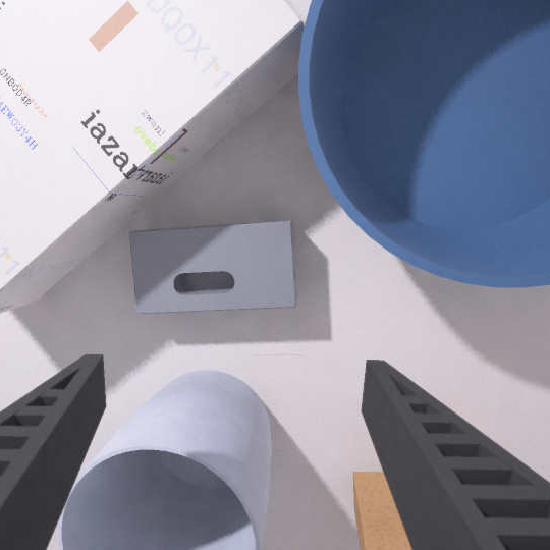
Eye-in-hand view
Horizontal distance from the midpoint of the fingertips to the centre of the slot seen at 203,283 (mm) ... 31
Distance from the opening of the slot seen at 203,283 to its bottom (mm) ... 14
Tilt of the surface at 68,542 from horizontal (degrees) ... 90
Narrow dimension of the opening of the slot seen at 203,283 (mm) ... 10
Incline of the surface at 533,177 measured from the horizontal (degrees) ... 0
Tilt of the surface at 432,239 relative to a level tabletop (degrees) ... 72
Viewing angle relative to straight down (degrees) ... 8
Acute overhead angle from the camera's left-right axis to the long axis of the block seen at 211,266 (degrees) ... 3
